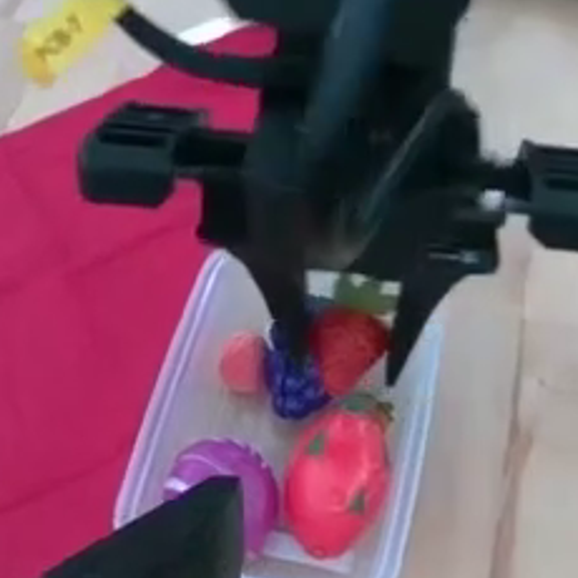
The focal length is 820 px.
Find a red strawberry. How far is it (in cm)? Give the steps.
Pixel: (338, 478)
Edges: (287, 474), (388, 474)
Size in the image = 388 - 287 = 101 px
Physical size ~ 4.5 cm
Depth = focal length * physical size / size in the image = 820 * 4.5 / 101 = 36.5 cm
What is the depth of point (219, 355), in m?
0.415
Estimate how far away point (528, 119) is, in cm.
55.0
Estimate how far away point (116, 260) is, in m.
0.453
